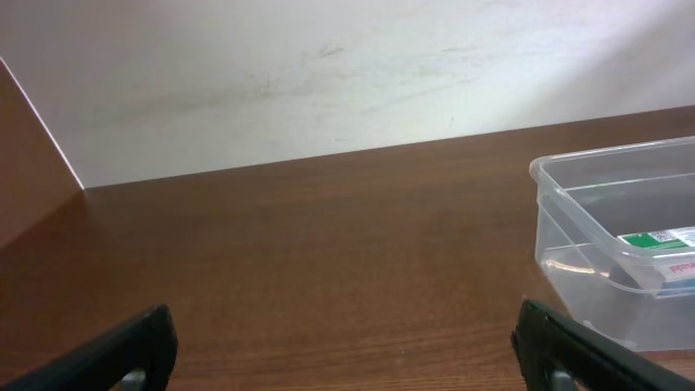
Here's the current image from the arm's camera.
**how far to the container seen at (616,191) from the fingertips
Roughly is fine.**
The container seen at (616,191) sits 32 cm from the gripper's fingertips.

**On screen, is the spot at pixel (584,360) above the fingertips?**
No.

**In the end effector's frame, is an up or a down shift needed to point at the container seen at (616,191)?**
For pointing at the container seen at (616,191), the required vertical shift in the gripper's own frame is down.

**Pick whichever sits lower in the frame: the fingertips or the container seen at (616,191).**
The fingertips are lower in the frame.

